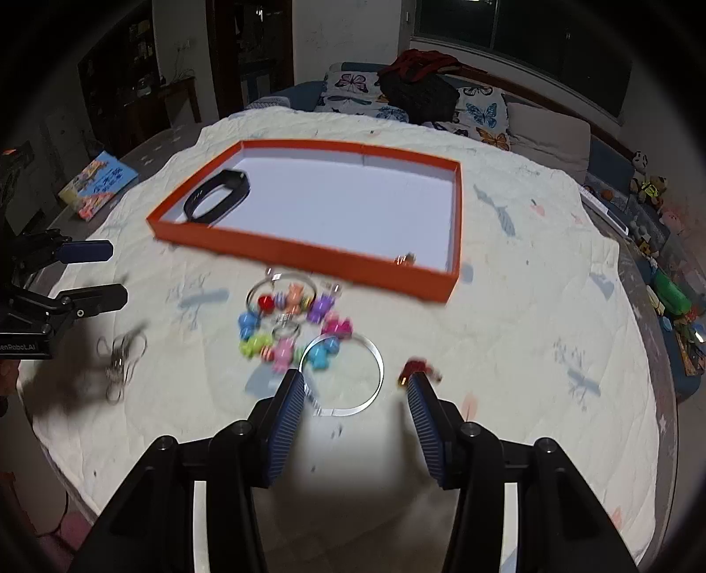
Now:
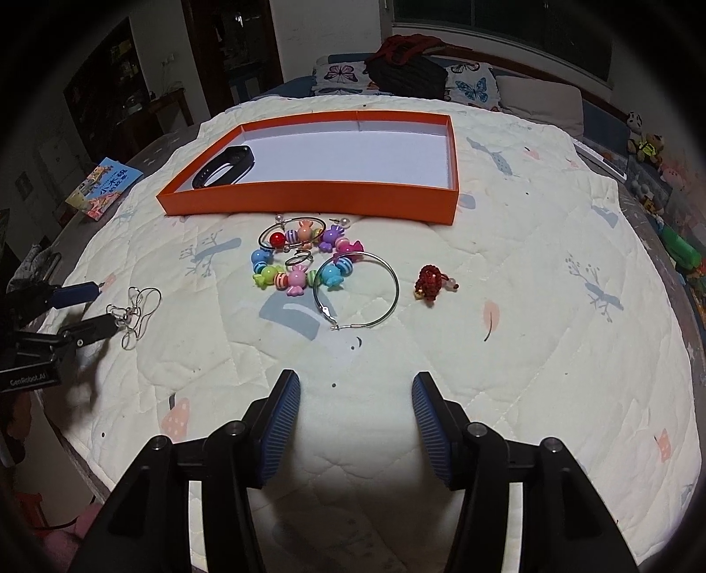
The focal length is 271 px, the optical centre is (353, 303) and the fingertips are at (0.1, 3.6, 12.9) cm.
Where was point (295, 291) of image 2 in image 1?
[281, 369]
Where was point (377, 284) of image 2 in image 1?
[362, 367]
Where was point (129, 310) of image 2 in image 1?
[115, 354]
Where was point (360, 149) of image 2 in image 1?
[361, 191]
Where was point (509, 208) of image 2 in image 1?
[507, 281]
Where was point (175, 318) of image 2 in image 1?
[162, 372]
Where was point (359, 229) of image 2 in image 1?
[350, 301]
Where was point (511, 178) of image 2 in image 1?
[513, 241]
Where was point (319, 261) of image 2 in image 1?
[306, 335]
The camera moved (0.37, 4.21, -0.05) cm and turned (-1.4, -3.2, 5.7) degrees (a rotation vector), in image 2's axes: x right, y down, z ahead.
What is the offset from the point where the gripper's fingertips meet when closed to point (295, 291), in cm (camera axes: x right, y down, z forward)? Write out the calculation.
Match in image 1: (281, 369)
Lens distortion: small
Corrected for the turn = (281, 369) rotated by (1.4, 3.2, -5.7) degrees = (304, 367)
Parallax in y = 367 − 291 = 76 px
Pixels from centre = 367 − 303 = 64 px
Depth = (focal length × move down − pixels from centre × move ahead) / parallax = (271 × 4.21 − 64 × (-0.05)) / 76 = (1140.91 − (-3.2)) / 76 = 1144.11 / 76 = 15.1 cm
Right of the camera = (x − centre x) × depth / focal length = (295 − 353) × 15.1 / 271 = -3.2 cm
Down from the camera = (y − centre y) × depth / focal length = (291 − 303) × 15.1 / 271 = -0.7 cm
From the fingertips = (right, down, depth) − fingertips = (-3.2, -0.7, 15.1) − (0.1, 3.6, 12.9) = (-3.3, -4.3, 2.2) cm
Is that point where the fingertips would close? no
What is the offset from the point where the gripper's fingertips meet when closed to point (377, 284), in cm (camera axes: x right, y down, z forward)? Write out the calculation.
Match in image 1: (362, 367)
Lens distortion: small
Corrected for the turn = (362, 367) rotated by (1.4, 3.2, -5.7) degrees = (383, 358)
Parallax in y = 358 − 284 = 74 px
Pixels from centre = 358 − 303 = 55 px
Depth = (focal length × move down − pixels from centre × move ahead) / parallax = (271 × 4.21 − 55 × (-0.05)) / 74 = (1140.91 − (-2.75)) / 74 = 1143.66 / 74 = 15.5 cm
Right of the camera = (x − centre x) × depth / focal length = (377 − 353) × 15.5 / 271 = 1.4 cm
Down from the camera = (y − centre y) × depth / focal length = (284 − 303) × 15.5 / 271 = -1.1 cm
From the fingertips = (right, down, depth) − fingertips = (1.4, -1.1, 15.5) − (0.1, 3.6, 12.9) = (1.3, -4.7, 2.6) cm
Is that point where the fingertips would close? no
